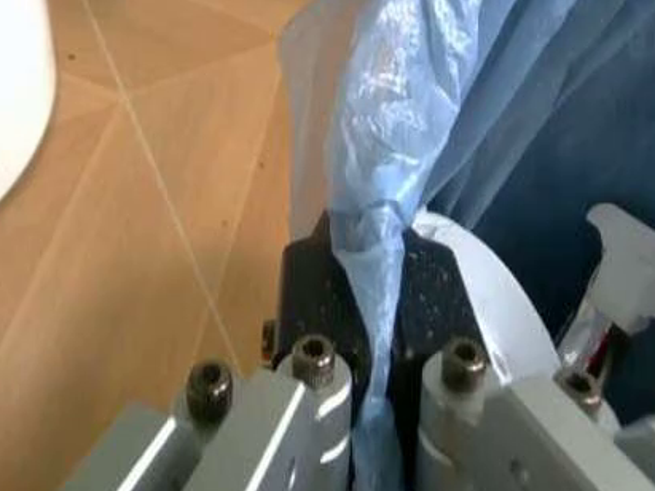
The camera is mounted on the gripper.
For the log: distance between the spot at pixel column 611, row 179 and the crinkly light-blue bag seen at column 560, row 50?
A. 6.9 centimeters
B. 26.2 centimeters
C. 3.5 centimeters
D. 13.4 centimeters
A
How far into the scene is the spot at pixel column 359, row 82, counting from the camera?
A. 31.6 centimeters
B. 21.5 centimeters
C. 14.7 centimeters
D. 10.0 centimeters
D
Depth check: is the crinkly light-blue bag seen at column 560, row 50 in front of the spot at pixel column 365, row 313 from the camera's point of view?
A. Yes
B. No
B
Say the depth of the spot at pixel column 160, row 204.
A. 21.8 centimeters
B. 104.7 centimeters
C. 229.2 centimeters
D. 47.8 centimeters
D
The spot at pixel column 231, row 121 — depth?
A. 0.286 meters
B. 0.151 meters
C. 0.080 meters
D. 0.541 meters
D
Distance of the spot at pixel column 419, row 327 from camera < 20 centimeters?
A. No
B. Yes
B
